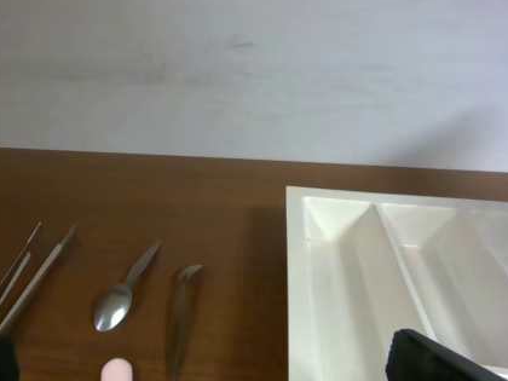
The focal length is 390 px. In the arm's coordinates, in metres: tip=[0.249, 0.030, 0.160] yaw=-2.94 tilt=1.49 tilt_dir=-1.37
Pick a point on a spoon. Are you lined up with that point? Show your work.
Spoon: at (114, 305)
Spot straight below the gripper: below the image
Offset right in the image: about -0.077 m
Offset up in the image: about 0.183 m
Image right, in the arm's axes = (cos(yaw), sin(yaw)) = (cos(-2.94), sin(-2.94)) = (-0.980, -0.200)
Image up, in the arm's axes = (-sin(yaw), cos(yaw)) = (0.200, -0.980)
Move = offset right * image right + offset up * image up = -0.077 * (-0.980, -0.200) + 0.183 * (0.200, -0.980) = (0.112, -0.164) m
Goal = tip + move = (0.249, 0.030) + (0.112, -0.164) = (0.361, -0.134) m
Distance to move = sqrt(0.112^2 + (-0.164)^2) = 0.199 m
Lined up (within 0.02 m)? 0.199 >= 0.02, so no
